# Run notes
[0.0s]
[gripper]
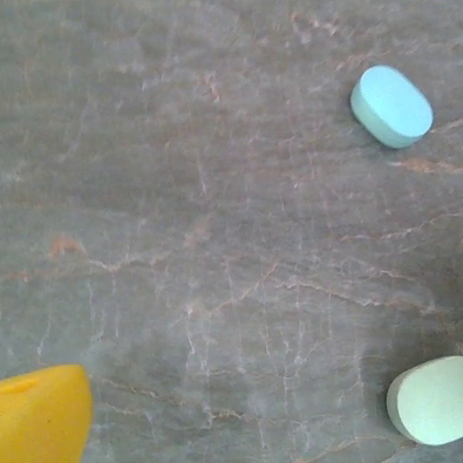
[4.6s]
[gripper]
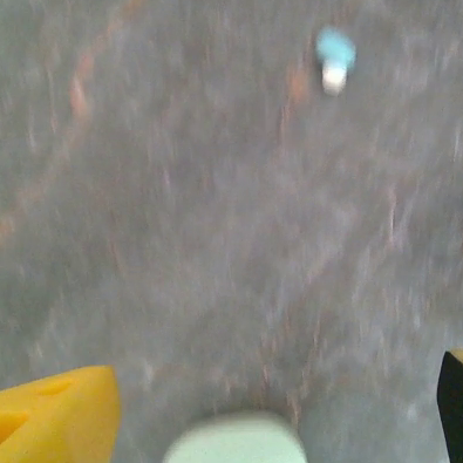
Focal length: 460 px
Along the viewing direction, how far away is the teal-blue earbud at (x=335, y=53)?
22.5cm
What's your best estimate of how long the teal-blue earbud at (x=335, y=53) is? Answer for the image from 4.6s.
3.1cm
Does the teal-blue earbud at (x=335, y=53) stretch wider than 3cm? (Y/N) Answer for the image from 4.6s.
N
